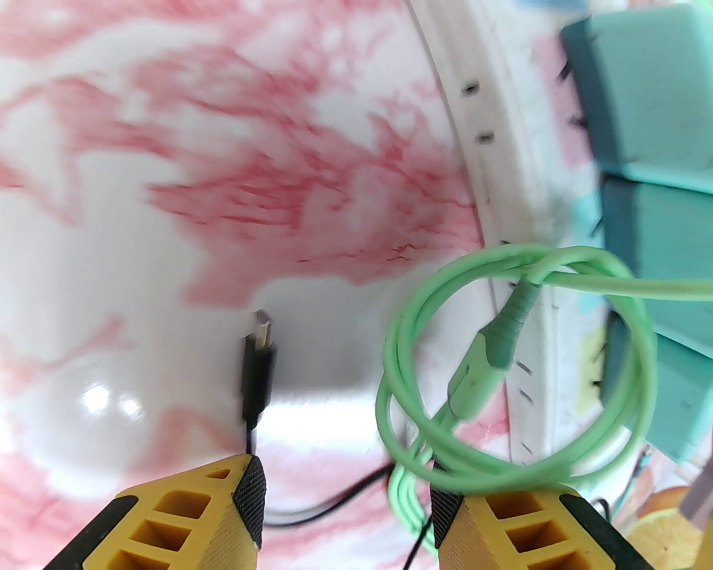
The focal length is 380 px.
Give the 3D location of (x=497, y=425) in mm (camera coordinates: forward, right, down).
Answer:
(135, 61, 56)

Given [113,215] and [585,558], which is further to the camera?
[113,215]

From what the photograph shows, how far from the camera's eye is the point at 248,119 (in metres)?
0.078

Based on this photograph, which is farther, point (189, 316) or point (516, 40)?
point (189, 316)

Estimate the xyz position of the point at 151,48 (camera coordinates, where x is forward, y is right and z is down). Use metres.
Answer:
(0.064, -0.046, -0.056)

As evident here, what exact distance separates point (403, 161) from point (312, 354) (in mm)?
56

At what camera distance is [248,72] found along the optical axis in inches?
2.95

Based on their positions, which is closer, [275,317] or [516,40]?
[516,40]

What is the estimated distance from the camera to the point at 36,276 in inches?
2.64

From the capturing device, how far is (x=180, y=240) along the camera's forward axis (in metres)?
0.079

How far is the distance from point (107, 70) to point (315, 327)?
0.085 m

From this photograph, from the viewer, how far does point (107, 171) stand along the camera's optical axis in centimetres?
6.9

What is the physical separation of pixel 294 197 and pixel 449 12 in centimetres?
6.0

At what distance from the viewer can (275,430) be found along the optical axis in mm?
100

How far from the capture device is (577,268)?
0.235ft

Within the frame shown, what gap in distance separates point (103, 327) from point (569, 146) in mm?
123

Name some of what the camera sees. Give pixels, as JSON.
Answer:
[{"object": "black cable connector", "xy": [259, 361]}]

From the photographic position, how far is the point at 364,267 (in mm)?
97
